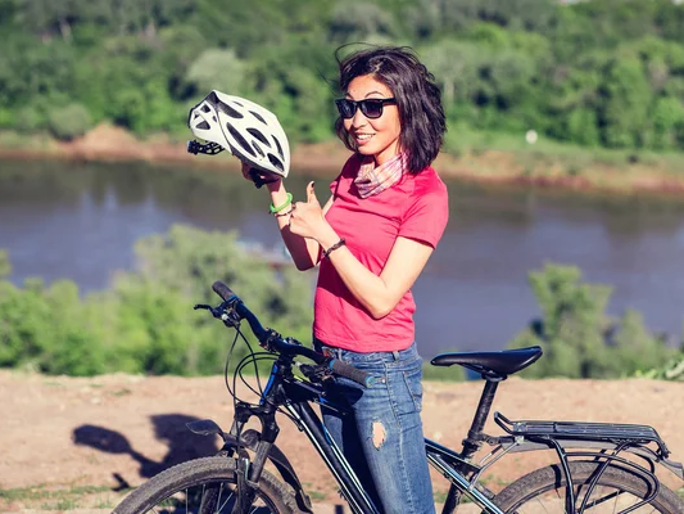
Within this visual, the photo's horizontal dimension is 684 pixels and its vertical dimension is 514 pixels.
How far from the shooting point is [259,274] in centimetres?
2396

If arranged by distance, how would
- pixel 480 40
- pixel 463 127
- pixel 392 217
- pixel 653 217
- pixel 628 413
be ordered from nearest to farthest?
pixel 392 217, pixel 628 413, pixel 653 217, pixel 463 127, pixel 480 40

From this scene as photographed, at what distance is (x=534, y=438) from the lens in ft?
10.1

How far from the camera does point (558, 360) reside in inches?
716

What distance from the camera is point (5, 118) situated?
54.1 metres

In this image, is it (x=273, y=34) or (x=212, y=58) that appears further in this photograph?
(x=273, y=34)

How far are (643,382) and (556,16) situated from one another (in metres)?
74.1

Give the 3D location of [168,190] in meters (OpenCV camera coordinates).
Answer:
(-7.80, -2.98, 44.77)

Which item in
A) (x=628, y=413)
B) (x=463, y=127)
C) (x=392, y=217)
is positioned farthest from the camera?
(x=463, y=127)

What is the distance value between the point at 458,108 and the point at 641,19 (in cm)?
2682

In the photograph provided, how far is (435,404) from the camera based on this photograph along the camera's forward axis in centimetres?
615

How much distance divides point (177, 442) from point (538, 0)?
7608cm

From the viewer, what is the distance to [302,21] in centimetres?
7281

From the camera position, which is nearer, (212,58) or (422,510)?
(422,510)

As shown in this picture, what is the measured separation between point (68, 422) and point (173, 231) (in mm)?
20277

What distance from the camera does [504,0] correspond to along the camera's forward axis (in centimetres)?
7509

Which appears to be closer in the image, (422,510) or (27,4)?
(422,510)

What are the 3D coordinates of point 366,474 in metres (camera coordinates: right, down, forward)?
(0.07, 0.67, 3.05)

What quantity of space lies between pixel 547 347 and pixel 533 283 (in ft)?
8.34

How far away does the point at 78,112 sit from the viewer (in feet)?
177

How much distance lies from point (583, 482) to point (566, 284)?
18.8 metres

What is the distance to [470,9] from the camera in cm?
7396

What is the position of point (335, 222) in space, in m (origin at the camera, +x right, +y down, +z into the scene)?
(-0.02, -0.10, 2.86)
